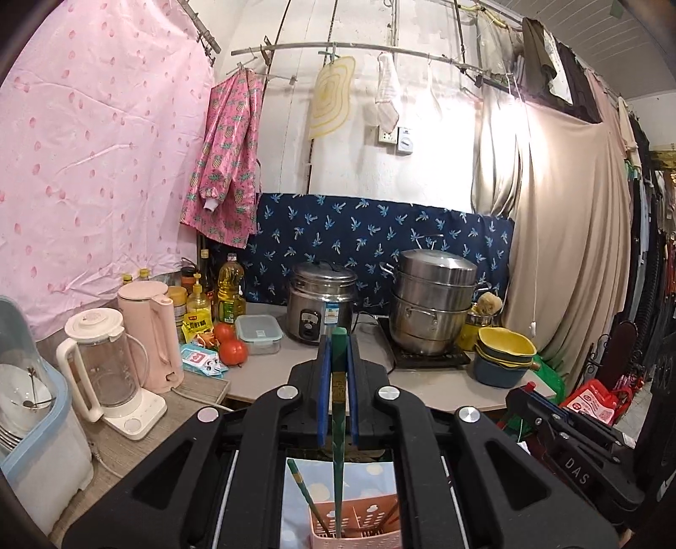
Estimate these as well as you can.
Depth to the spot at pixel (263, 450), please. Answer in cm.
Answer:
4.8 cm.
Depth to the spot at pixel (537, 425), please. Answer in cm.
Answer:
11.3 cm.
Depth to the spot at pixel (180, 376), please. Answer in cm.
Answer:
52.8 cm.
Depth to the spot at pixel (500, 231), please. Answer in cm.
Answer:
103.7 cm.
